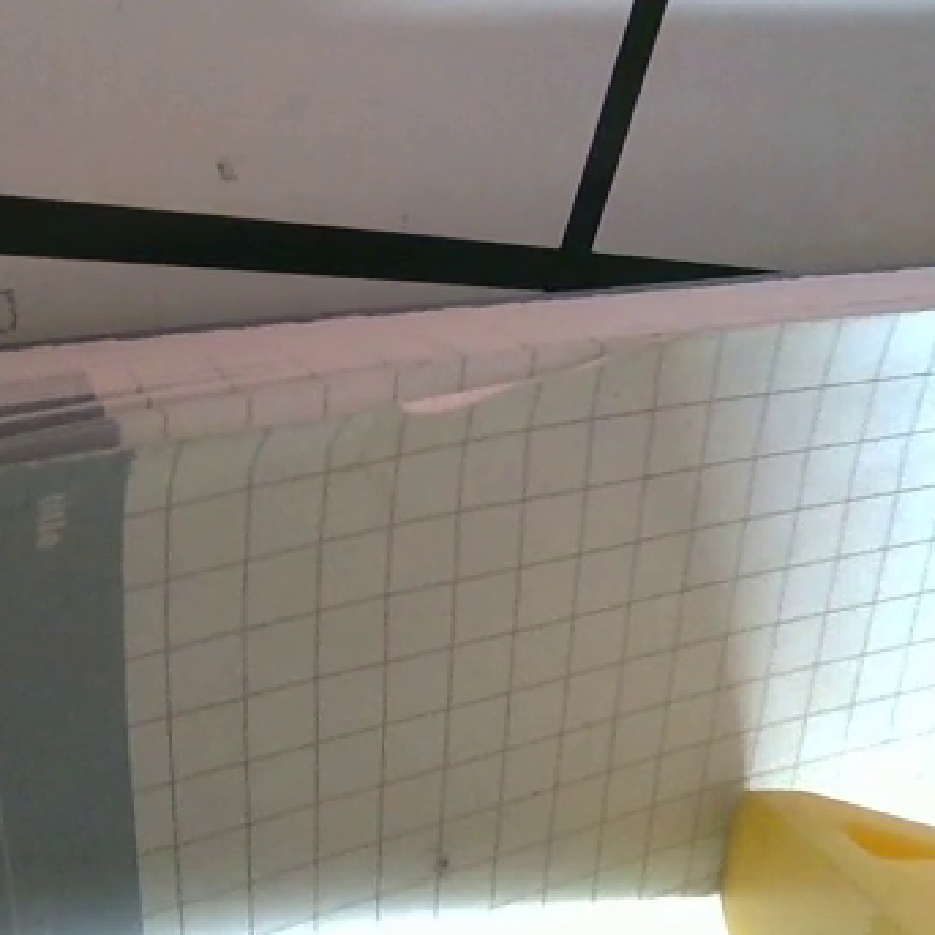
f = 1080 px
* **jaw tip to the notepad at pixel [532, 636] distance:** 31 millimeters
